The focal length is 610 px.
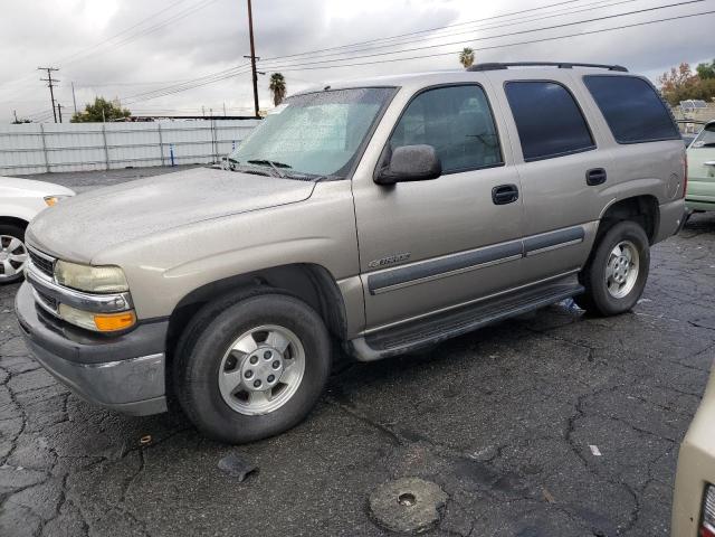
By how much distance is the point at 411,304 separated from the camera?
3625mm

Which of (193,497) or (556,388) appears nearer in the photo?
(193,497)

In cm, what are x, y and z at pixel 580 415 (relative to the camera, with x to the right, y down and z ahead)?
(126, 83, 344)

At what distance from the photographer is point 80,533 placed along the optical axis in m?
2.56

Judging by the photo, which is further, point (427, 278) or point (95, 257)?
point (427, 278)

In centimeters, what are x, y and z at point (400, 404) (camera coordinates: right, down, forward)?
(26, 81, 363)

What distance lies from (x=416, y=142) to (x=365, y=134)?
34 centimetres

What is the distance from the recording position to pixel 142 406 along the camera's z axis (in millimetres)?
2850

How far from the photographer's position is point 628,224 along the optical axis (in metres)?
4.86

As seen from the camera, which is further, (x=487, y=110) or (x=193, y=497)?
(x=487, y=110)

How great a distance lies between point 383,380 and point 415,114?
1.69 metres

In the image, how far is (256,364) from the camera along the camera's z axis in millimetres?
3107

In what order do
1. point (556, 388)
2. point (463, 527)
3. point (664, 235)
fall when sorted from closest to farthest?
point (463, 527) → point (556, 388) → point (664, 235)

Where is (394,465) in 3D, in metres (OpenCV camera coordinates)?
(0.18, 0.96, 2.97)

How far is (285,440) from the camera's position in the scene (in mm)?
3254

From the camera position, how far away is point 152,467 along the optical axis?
304 cm

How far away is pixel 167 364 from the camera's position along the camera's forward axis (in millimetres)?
3098

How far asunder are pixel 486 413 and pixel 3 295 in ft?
16.8

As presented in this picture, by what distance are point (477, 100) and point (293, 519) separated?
279 centimetres

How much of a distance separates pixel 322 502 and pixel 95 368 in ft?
3.86

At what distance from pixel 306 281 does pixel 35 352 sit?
146 centimetres

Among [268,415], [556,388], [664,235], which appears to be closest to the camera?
[268,415]

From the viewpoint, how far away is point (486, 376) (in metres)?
3.98
